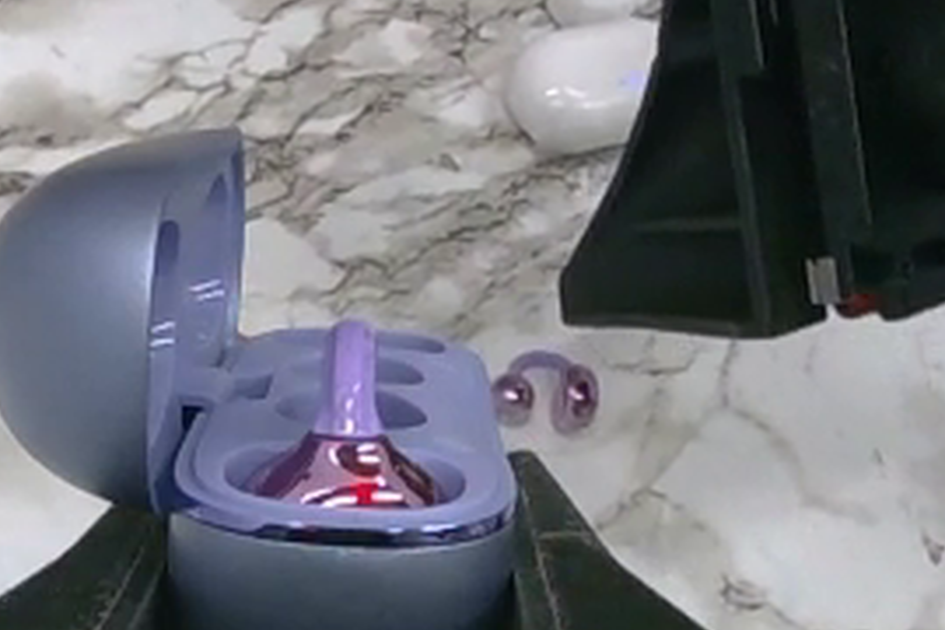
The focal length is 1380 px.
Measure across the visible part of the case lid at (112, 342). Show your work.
Physical size ≈ 3.2 cm
Edge pixels: (112, 148), (112, 502)
Size in the image = 502 - 148 = 354 px
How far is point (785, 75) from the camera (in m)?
0.269
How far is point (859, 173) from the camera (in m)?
0.255
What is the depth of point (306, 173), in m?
0.399
